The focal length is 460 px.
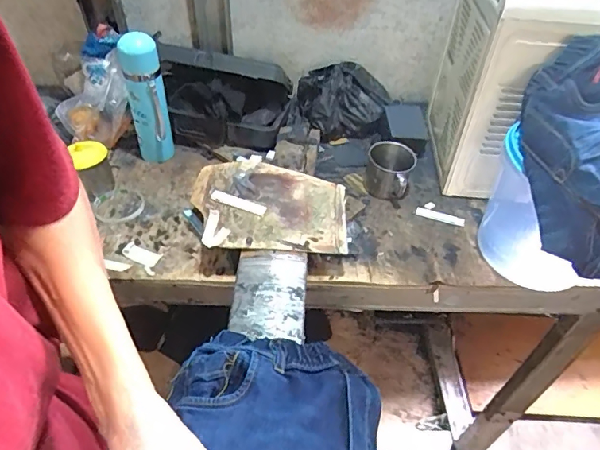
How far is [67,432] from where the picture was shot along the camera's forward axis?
40.9 centimetres

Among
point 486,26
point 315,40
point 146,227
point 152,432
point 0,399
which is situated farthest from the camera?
point 315,40

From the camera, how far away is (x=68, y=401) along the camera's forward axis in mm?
431

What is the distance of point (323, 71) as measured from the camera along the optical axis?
91.4 cm

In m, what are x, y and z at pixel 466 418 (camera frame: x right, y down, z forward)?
(0.493, 0.572, 1.365)

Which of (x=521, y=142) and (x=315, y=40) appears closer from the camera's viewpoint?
(x=521, y=142)

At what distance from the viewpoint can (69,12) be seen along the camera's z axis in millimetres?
980

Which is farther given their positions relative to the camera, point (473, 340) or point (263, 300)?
point (473, 340)

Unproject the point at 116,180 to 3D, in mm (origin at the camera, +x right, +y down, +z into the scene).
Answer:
(-338, -83, 847)

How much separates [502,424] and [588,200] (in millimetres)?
806

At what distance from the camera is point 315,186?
0.76 metres

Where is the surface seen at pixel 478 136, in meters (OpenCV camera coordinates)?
(0.305, -0.152, 0.790)

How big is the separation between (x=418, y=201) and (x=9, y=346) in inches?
28.23

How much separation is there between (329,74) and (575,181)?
0.51 meters

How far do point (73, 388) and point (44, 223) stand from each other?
0.581 ft

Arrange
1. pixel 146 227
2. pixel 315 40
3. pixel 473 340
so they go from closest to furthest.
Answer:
pixel 146 227
pixel 315 40
pixel 473 340

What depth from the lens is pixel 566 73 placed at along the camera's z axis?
610 millimetres

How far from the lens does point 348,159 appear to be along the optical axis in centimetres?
91.0

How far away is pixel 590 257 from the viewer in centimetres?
52.5

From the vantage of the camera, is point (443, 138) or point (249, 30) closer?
point (443, 138)

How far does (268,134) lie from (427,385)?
1.05m

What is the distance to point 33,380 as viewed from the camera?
1.064ft

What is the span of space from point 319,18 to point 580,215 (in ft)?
2.19
